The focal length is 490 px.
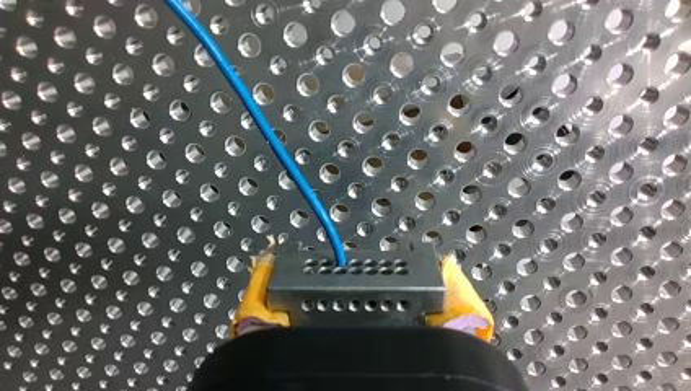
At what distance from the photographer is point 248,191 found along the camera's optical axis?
0.765 ft

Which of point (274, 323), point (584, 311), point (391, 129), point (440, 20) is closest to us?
point (274, 323)

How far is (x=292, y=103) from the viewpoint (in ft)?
0.69

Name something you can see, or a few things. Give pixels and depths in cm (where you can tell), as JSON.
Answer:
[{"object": "dark connector", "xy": [356, 274], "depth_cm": 12.0}, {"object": "blue cable", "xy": [269, 139]}]

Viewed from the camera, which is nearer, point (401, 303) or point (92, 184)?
point (401, 303)

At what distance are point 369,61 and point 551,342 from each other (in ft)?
0.53

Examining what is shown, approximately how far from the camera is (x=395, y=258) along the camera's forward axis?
12.5 cm

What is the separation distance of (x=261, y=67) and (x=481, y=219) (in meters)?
0.12

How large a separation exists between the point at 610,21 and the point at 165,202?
206 mm

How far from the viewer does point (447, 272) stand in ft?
0.41

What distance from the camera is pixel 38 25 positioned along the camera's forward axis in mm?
212

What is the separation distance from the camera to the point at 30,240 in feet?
0.87

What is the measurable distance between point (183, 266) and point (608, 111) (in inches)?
8.23

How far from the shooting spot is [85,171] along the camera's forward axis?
0.24m

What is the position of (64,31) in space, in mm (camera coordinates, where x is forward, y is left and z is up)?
(212, 122, 76)

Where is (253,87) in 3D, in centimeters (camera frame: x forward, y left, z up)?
(21.0, 4.0, 5.2)

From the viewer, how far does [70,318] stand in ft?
0.92

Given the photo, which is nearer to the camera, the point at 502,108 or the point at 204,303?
the point at 502,108
